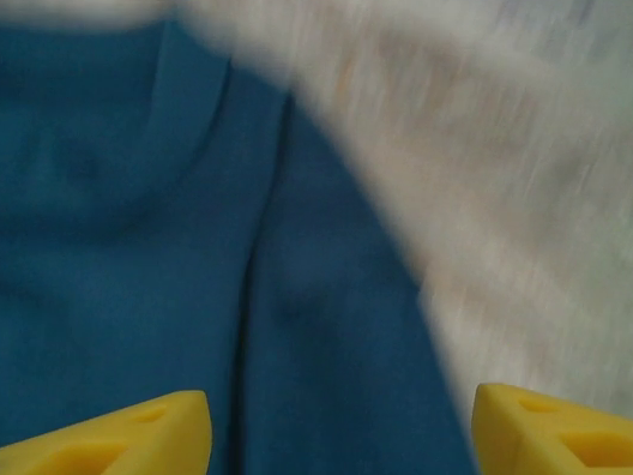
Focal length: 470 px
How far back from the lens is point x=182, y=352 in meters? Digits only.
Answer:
0.176
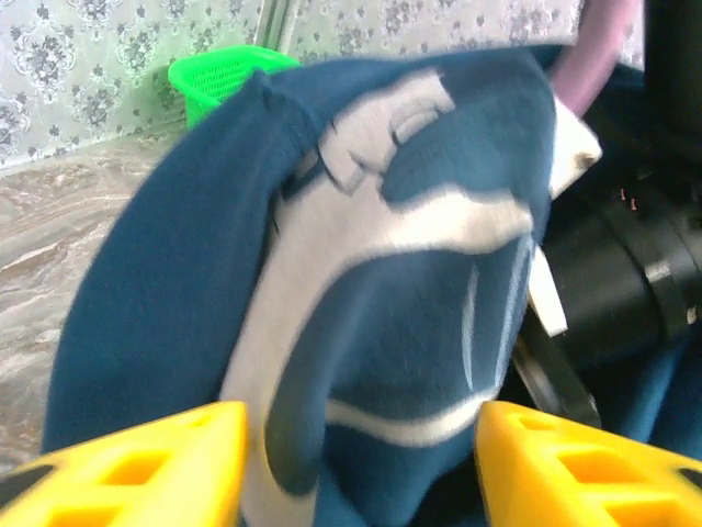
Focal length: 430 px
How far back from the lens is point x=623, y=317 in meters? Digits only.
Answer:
0.123
